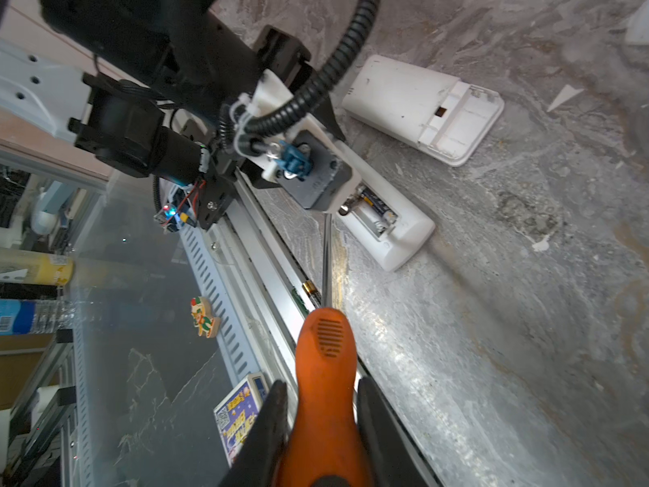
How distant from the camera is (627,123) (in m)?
0.16

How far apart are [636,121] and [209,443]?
42.3cm

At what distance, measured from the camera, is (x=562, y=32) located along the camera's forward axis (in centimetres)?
18.7

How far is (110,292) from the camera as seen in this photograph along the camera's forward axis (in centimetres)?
49.4

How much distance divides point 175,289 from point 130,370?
14.4 centimetres

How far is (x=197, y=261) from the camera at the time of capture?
0.36 meters

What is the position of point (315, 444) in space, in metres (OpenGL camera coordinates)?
(-0.002, -0.044, -0.065)

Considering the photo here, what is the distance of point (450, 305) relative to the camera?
194 millimetres

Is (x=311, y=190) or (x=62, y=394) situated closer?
(x=311, y=190)

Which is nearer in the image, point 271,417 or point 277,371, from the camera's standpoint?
point 271,417

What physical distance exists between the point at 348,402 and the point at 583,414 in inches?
6.26

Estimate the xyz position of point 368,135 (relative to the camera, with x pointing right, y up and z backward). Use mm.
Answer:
(41, 96, -257)

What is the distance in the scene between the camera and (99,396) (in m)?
0.44

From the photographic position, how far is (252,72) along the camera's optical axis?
0.583 feet

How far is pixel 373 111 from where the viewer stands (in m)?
0.24

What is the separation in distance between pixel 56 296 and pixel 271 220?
65.1 cm

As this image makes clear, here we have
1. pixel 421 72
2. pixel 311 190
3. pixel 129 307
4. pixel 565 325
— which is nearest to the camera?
pixel 311 190
